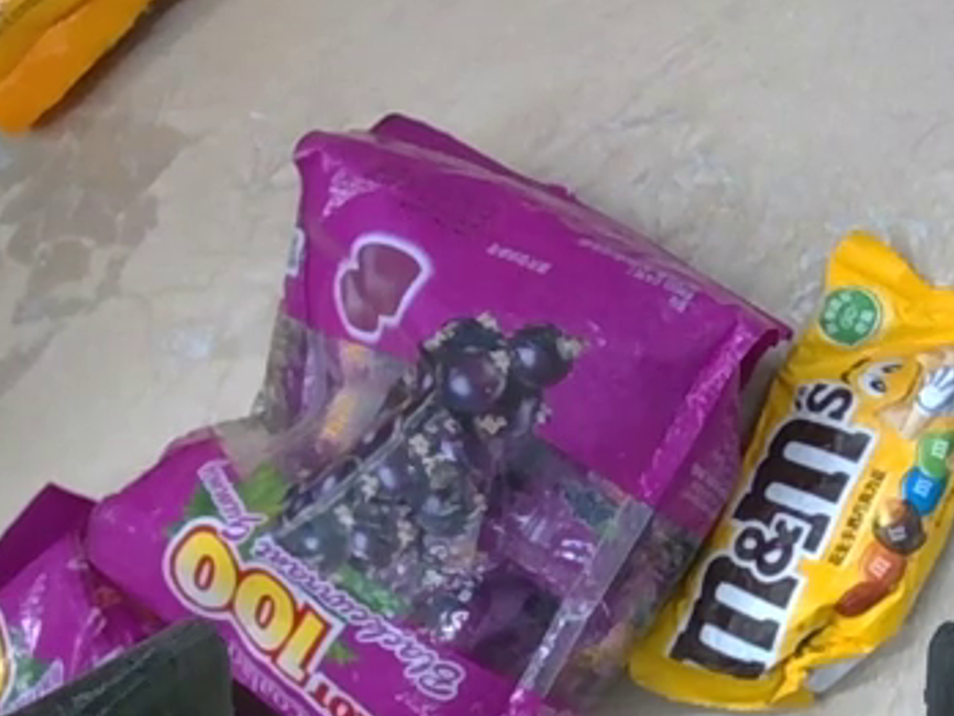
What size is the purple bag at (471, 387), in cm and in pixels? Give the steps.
True size ≈ 14.3 cm
Edges: (271, 705), (584, 209)
Apparent size = √((584 − 271)² + (705 − 209)²) = 587 px
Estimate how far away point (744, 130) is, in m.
0.344
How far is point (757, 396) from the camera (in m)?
0.320
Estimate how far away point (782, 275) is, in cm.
33.1
